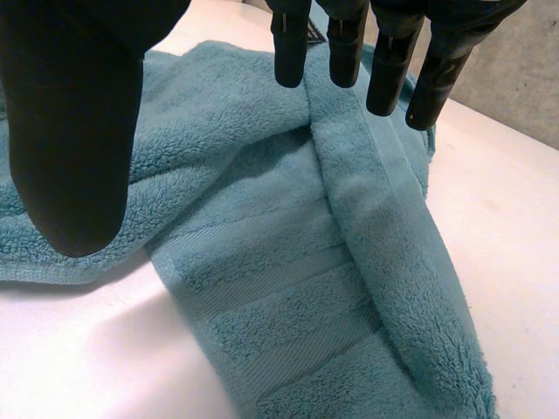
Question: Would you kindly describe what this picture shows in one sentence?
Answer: Black robotic fingers hang over a rumpled blue-teal towel lying on a white surface, with a grey wall behind.

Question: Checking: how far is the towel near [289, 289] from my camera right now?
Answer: About 0.169m from the camera.

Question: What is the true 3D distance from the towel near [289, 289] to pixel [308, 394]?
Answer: Somewhere around 0.049m.

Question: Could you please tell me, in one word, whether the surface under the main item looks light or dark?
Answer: Light

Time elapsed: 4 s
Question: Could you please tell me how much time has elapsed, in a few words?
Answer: 4 seconds

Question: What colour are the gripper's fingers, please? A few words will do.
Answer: They are black.

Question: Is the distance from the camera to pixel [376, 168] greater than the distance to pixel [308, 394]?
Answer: yes

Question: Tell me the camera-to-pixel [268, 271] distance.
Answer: Roughly 0.175m.

